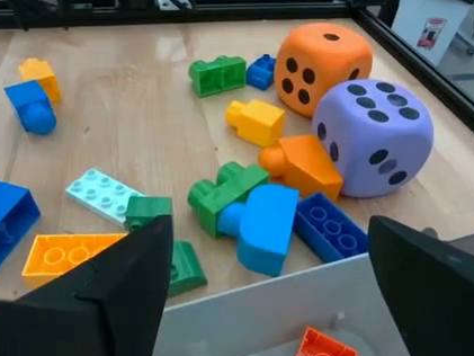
<question>If the orange block @ x=297, y=162 tows the green block @ x=217, y=76 behind it, which way is the pair heading in the image, right or left?</question>
<answer>right</answer>
<question>In OpenGL-style texture coordinates with v = 0 at the bottom of the image, which has the smaller v, the orange block @ x=297, y=162 or the green block @ x=217, y=76?</question>
<answer>the orange block</answer>
<question>If this photo were flipped top-to-bottom, would the green block @ x=217, y=76 be to the left or right of the orange block @ x=297, y=162?</question>
<answer>left</answer>
